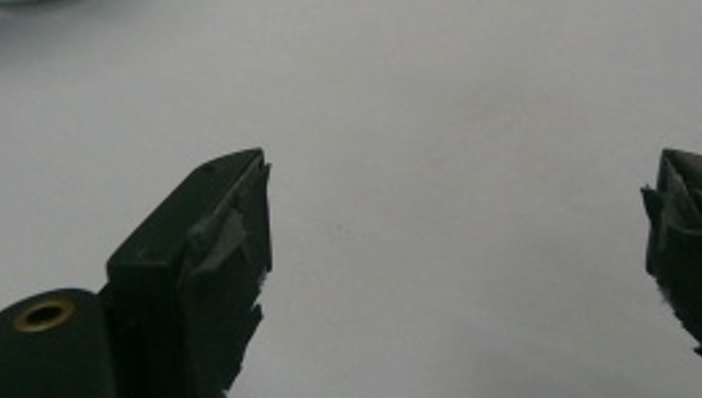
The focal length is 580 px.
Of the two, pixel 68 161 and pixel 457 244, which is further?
pixel 68 161

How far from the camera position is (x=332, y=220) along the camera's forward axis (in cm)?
18.3

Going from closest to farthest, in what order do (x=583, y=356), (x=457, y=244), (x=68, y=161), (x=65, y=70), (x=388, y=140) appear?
(x=583, y=356) < (x=457, y=244) < (x=388, y=140) < (x=68, y=161) < (x=65, y=70)

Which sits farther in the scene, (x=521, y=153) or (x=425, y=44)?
(x=425, y=44)

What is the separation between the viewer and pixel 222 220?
3.30 inches

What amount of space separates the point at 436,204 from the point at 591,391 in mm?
67

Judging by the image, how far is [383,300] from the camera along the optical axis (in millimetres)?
166

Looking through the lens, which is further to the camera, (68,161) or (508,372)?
(68,161)

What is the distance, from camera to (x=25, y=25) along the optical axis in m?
0.28

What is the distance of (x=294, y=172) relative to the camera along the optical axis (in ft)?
0.64

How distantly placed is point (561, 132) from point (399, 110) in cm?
5.5

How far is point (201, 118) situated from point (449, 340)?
12.3cm

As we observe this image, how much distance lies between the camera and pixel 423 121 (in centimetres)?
19.4

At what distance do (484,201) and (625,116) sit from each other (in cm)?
5.4

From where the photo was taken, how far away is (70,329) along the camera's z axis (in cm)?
6.7

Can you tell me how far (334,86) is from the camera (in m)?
0.21

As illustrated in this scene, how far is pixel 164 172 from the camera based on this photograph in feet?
0.69

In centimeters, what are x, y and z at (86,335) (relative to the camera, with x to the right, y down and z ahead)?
(-2.8, 1.4, 6.7)

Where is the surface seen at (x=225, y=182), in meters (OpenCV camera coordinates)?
(-0.019, -0.003, 0.090)

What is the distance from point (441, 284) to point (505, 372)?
29 mm

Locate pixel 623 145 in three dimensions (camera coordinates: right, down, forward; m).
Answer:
(0.084, -0.016, 0.171)

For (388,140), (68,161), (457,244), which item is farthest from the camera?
(68,161)

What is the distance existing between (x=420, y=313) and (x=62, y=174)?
143mm
